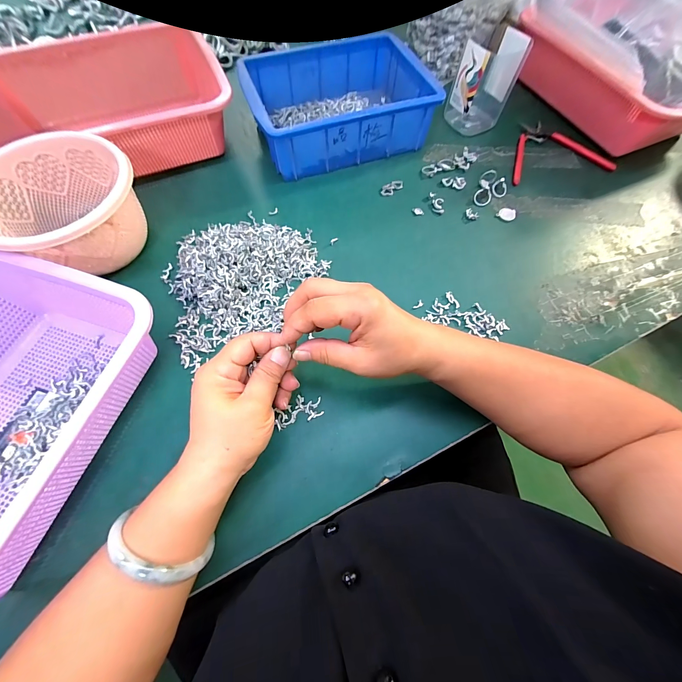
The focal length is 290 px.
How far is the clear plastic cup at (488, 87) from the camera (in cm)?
43.4
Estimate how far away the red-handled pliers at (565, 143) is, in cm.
44.3
